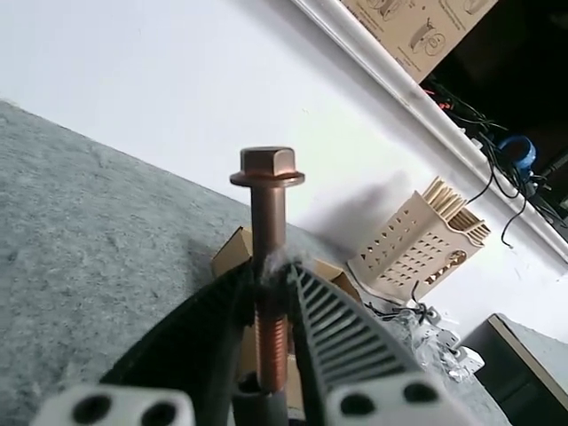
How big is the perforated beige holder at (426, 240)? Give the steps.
Real span ≈ 19.6 cm
Opposite edges: (372, 292), (462, 206)
Span in the image = √((462 - 372)² + (292 - 206)²) = 124 px
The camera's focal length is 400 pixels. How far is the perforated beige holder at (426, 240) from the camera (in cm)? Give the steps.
Distance from the camera = focal length · real span / span in the image = 400 · 19.6 / 124 = 63.2 cm
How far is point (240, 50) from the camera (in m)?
0.424
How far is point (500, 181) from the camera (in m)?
0.699
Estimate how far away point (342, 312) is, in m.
0.099
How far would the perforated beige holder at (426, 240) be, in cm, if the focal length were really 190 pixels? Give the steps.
Distance from the camera = focal length · real span / span in the image = 190 · 19.6 / 124 = 30.0 cm
